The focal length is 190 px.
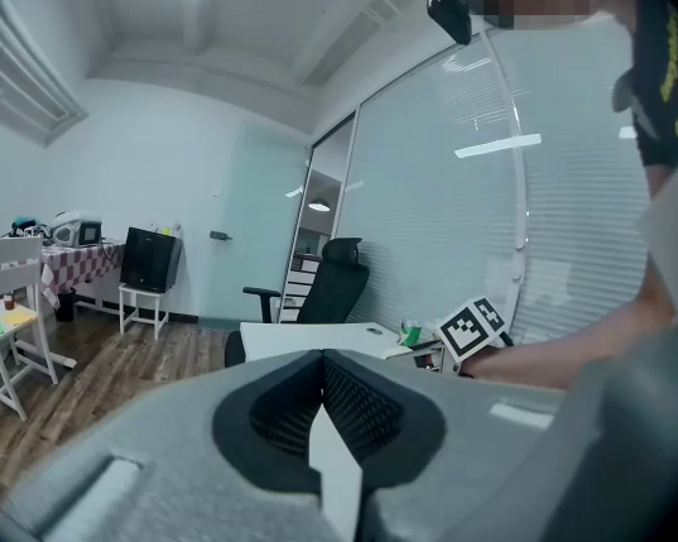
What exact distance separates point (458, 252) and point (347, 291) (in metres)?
0.535

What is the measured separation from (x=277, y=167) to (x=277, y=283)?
1.374 metres

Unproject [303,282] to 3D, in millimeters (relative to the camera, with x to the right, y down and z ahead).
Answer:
(-439, 144, 2336)

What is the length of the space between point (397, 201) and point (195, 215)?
1.882 m

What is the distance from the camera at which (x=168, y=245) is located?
1226mm

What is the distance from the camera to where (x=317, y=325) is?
2.387 ft

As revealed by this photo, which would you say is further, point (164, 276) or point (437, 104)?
point (164, 276)

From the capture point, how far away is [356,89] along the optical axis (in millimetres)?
1395

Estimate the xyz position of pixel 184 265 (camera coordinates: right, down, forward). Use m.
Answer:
(-1.585, -0.030, 1.609)

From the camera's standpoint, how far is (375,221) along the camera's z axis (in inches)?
42.86

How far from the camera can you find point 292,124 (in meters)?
1.950

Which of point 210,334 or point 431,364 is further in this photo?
point 210,334

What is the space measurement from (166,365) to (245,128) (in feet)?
8.013

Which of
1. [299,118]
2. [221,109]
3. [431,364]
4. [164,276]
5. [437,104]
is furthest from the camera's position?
[299,118]

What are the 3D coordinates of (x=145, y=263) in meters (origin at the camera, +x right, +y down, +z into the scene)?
(-1.580, -0.034, 1.120)

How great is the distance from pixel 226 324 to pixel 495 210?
7.928ft

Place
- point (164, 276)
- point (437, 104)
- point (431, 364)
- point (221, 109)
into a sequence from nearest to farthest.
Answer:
point (431, 364) < point (437, 104) < point (164, 276) < point (221, 109)

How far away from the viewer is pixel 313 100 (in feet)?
6.796

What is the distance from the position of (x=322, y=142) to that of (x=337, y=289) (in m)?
1.902

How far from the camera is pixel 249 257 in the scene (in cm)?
195.3

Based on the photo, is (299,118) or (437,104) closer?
(437,104)

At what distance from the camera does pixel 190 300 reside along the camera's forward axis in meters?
1.684

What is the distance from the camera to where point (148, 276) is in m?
1.142
